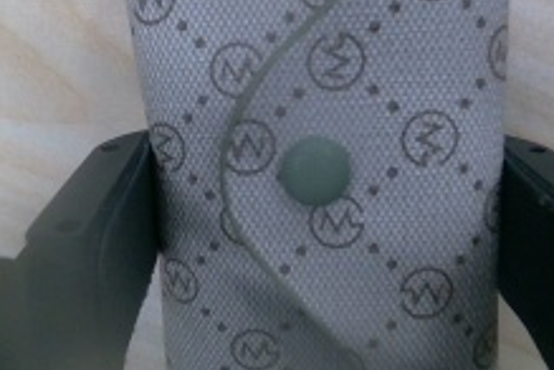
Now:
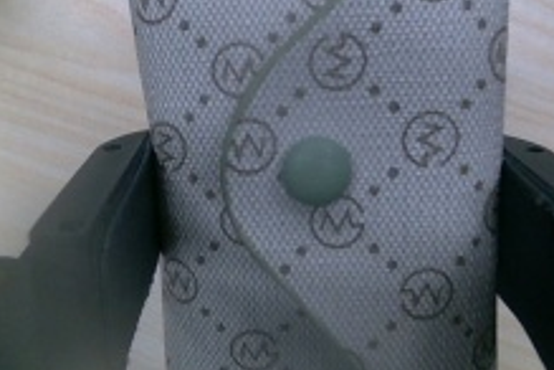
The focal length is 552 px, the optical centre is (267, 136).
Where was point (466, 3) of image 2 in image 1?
moved
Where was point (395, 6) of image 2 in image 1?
moved
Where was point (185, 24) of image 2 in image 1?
moved
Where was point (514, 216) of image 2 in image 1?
on the gripper
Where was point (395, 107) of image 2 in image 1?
moved
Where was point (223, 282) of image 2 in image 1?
moved
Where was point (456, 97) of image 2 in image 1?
moved
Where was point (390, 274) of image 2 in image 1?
moved
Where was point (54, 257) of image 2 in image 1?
on the gripper
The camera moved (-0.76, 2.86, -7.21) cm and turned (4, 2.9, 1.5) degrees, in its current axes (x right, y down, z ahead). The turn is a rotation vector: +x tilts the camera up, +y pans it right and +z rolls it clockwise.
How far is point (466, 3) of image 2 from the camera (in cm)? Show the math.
Match in image 1: it moved, so can't triangulate
Depth ≈ 7.1 cm
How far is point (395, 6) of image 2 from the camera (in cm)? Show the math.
Match in image 1: it moved, so can't triangulate
Depth ≈ 7.0 cm
